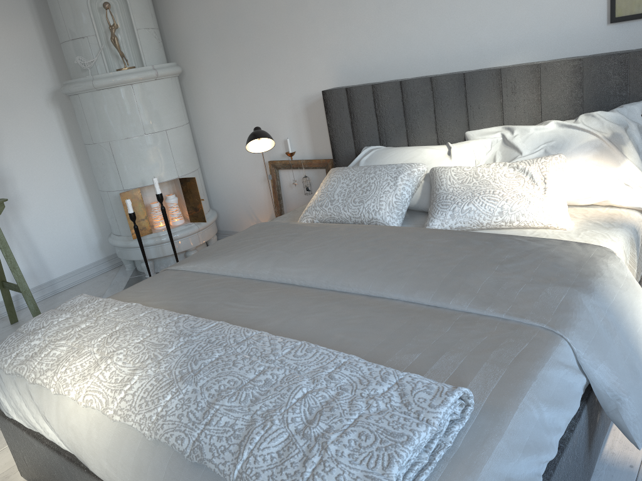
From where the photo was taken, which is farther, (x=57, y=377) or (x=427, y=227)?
(x=427, y=227)

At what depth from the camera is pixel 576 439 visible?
133cm

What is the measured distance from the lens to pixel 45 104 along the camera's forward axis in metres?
3.74

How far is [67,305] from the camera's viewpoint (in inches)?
73.7

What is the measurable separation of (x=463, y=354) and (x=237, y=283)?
2.98 ft

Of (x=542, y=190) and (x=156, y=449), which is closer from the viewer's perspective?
(x=156, y=449)

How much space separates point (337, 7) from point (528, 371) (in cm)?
241

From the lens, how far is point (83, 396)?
1.38 m

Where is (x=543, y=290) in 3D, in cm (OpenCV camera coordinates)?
(59, 11, 147)

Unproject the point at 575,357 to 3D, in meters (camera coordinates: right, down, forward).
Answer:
(0.61, 0.26, 1.33)

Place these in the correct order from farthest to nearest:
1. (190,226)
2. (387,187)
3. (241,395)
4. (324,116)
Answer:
(190,226) > (324,116) > (387,187) > (241,395)

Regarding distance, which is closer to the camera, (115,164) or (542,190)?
(542,190)

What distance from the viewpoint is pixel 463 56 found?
2.68m

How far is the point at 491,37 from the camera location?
2.57 metres

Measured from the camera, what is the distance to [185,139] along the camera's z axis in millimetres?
3734

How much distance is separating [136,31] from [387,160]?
1.87 m

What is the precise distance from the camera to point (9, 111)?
3.57 metres

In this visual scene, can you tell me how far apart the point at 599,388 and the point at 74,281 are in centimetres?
357

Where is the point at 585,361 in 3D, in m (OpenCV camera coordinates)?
(0.63, 0.26, 1.32)

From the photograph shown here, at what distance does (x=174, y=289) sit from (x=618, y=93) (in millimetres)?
1869

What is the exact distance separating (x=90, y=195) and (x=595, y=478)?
363 centimetres

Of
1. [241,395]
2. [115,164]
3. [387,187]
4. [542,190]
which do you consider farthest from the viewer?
[115,164]

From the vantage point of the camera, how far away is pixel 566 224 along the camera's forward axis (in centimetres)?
191
